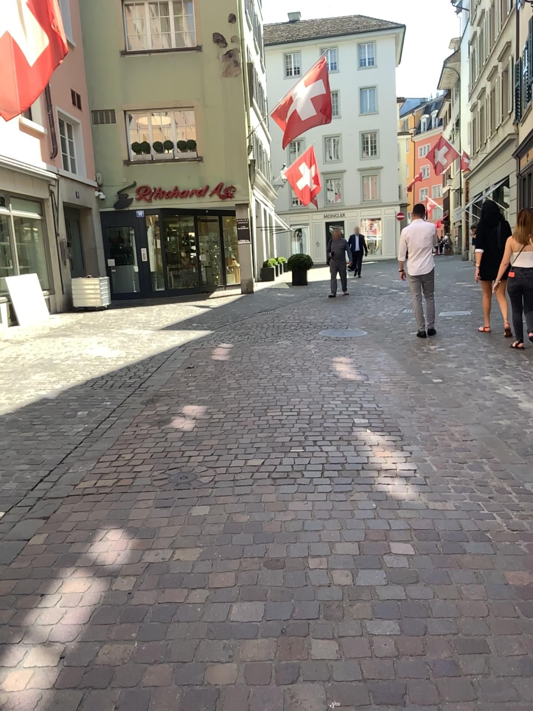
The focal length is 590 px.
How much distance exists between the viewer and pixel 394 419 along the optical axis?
14.5 feet

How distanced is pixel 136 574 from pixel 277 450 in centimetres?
155

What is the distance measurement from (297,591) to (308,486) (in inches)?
40.0

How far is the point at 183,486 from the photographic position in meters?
3.39

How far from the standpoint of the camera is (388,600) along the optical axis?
2.22 metres

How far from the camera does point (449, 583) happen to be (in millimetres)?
2312

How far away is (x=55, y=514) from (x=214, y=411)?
74.0 inches

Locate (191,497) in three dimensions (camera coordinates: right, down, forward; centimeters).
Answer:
(-41, 78, 323)

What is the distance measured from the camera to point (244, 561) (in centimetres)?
254

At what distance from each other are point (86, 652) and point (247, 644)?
55 cm

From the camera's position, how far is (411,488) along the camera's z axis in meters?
3.20

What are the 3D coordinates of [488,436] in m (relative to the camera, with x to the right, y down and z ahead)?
(1.49, 0.56, 4.02)

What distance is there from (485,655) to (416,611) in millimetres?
286

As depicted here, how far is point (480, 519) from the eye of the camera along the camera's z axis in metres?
2.83

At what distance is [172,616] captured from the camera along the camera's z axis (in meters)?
2.18

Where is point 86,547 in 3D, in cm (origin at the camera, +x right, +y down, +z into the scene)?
(-84, 90, 276)

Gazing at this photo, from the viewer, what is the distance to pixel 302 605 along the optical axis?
2.21m
